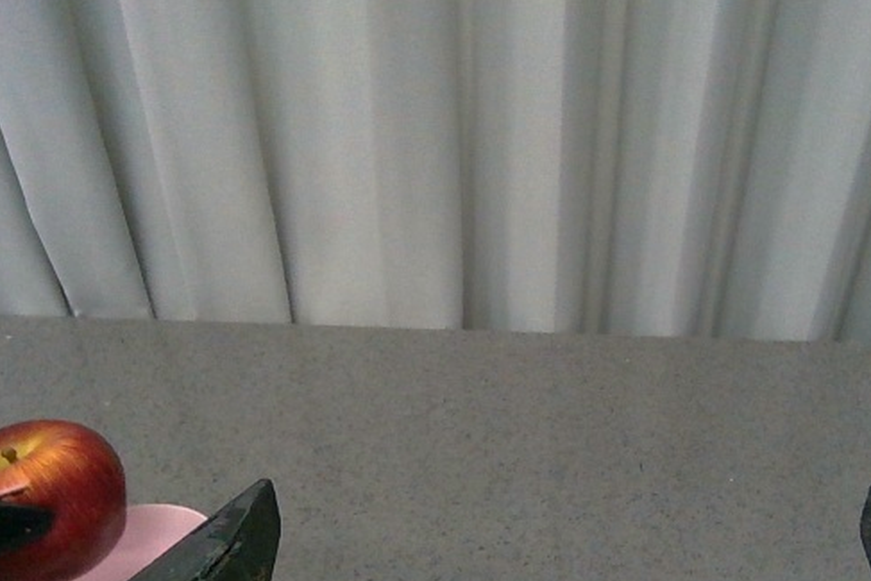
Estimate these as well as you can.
How far is the apple located at [42, 499] from the end of the gripper fingers?

275 millimetres.

